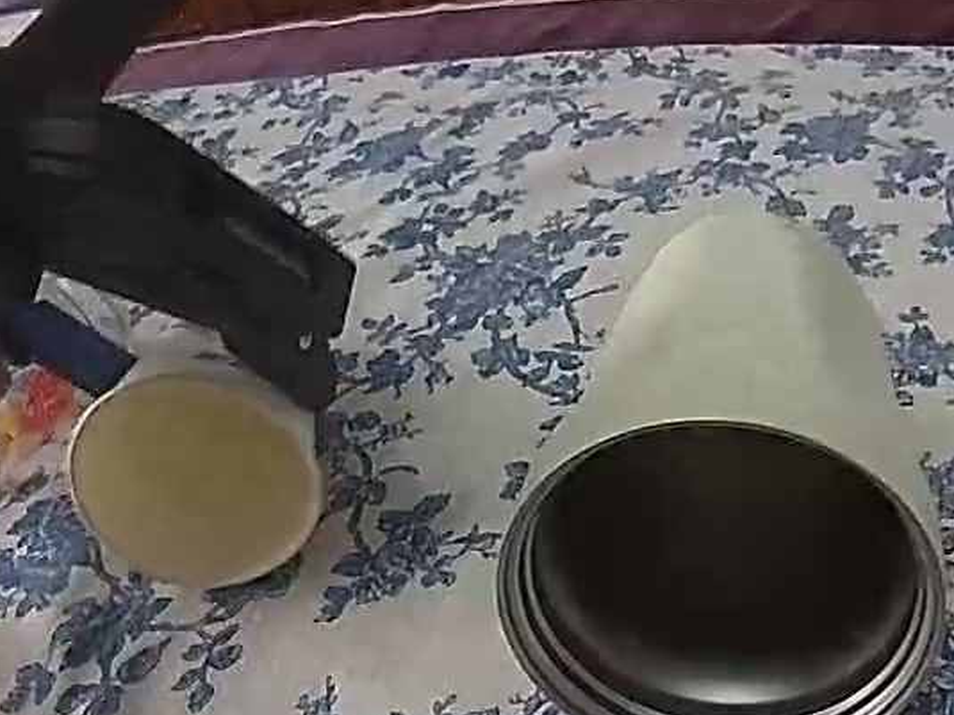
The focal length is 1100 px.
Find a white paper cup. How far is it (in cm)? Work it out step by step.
Location: (191, 471)
Endpoints: (75, 431), (320, 513)
Span in the image = √((320 − 75)² + (513 − 431)²) = 258 px
Physical span ≈ 7.2 cm
Distance = focal length × physical span / span in the image = 1100 × 7.2 / 258 = 30.7 cm
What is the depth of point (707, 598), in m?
0.244
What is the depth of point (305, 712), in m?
0.277
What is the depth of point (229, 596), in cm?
31.9
